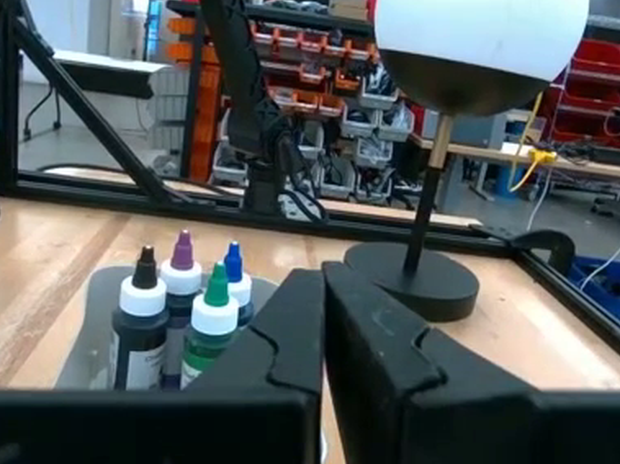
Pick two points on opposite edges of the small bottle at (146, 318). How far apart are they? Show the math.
Physical size ≈ 3.2 cm
Edges: (113, 317), (166, 320)
Size in pixels = √((166 - 113)² + (320 - 317)²) = 53 px
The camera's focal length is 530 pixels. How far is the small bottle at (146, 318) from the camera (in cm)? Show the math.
Depth = focal length × physical size / size in pixels = 530 × 3.2 / 53 = 32.0 cm
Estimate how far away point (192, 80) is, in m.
2.64
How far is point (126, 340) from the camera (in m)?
0.32
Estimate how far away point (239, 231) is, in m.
0.71
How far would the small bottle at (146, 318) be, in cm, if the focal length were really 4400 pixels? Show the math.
Depth = focal length × physical size / size in pixels = 4400 × 3.2 / 53 = 265.7 cm
